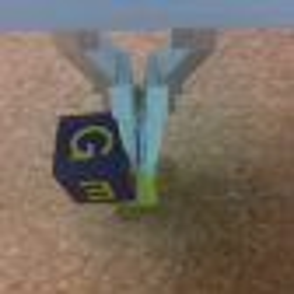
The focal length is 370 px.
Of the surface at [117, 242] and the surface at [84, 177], the surface at [117, 242] is lower.
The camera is 217 millimeters above the work surface.
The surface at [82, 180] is 51 millimeters above the work surface.
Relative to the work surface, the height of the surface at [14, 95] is 0 millimeters.
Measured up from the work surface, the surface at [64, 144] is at 71 millimeters.
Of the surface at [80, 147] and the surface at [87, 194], the surface at [87, 194] is lower.
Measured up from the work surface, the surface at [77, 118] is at 70 millimeters.
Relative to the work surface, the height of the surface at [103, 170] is 60 millimeters.
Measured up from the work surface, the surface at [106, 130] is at 71 millimeters.
